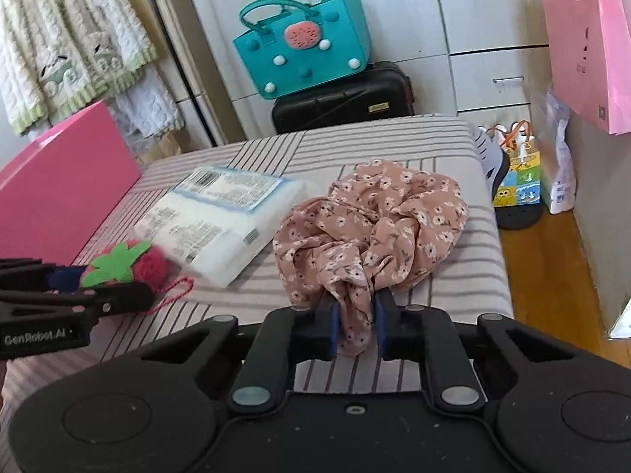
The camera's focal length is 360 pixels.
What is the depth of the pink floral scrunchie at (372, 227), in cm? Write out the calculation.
Actual size ≈ 6.2 cm
Opposite edges: (316, 196), (417, 284)
Size in pixels = √((417 - 316)² + (284 - 196)²) = 134 px
Distance = focal length × actual size / size in pixels = 360 × 6.2 / 134 = 16.7 cm
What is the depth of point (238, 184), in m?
0.236
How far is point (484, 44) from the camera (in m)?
0.865
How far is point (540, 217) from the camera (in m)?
1.026
